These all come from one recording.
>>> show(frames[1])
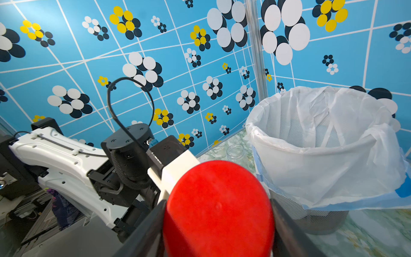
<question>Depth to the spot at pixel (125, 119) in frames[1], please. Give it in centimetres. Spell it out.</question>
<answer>Fifty-nine centimetres.</answer>
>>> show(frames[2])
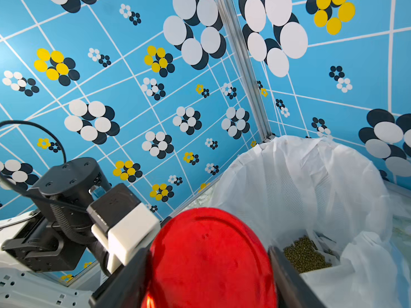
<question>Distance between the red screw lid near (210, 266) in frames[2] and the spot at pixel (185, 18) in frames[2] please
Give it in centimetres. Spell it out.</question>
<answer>Sixty-seven centimetres.</answer>
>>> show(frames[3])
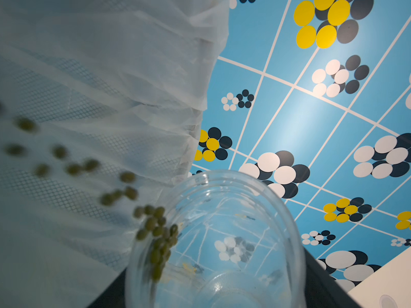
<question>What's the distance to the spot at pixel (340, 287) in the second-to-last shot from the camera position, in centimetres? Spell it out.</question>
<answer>Nineteen centimetres.</answer>
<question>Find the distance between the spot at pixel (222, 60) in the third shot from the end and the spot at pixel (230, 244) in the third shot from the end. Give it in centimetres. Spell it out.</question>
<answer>Seventy-one centimetres.</answer>
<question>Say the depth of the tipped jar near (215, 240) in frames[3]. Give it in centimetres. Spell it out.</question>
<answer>Eight centimetres.</answer>
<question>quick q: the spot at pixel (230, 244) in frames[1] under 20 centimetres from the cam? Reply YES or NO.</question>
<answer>YES.</answer>
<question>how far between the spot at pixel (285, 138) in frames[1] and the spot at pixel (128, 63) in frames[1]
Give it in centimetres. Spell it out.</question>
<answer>Sixty centimetres.</answer>
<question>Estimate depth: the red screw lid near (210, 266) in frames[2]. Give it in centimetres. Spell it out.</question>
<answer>Eight centimetres.</answer>
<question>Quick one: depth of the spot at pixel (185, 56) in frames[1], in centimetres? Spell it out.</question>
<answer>Sixty-one centimetres.</answer>
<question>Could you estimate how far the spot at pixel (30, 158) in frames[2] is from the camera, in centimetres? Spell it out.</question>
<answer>Fifty-three centimetres.</answer>
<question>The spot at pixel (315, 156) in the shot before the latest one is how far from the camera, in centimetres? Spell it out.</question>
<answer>Thirty-three centimetres.</answer>
